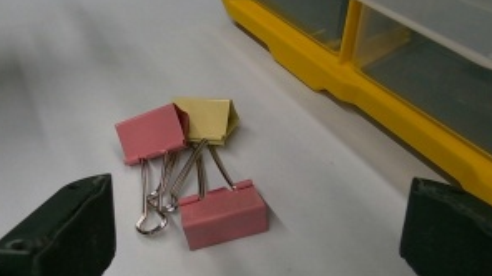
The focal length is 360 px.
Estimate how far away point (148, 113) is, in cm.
21.5
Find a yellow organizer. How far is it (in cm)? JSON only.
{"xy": [486, 120], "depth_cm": 16.8}
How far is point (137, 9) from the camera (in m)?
0.360
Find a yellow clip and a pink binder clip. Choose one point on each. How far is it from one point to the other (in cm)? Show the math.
Yellow clip: pixel (213, 120), depth: about 22.0 cm
Pink binder clip: pixel (223, 213), depth: about 17.7 cm
Difference in the image plane: about 5.1 cm
Depth difference = 22.0 - 17.7 = 4.3 cm
Total distance = sqrt(difference in the image plane^2 + depth difference^2) = sqrt(5.1^2 + 4.3^2) = 6.7 cm
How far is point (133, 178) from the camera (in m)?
0.222
